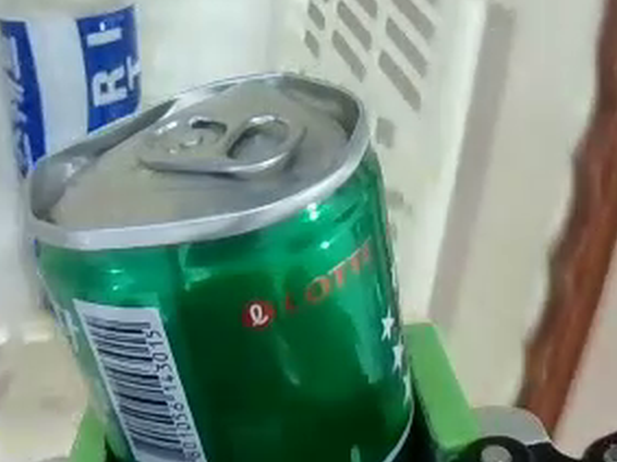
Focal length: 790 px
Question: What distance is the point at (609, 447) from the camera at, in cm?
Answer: 10.5 centimetres

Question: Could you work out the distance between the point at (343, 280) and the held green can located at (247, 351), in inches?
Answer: 0.6 inches

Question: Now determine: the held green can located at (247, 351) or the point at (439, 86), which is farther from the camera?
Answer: the point at (439, 86)

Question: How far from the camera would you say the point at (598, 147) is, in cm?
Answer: 18.6 centimetres

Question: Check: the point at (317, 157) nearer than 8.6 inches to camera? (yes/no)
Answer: yes

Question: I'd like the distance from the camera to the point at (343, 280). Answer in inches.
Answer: 4.0 inches

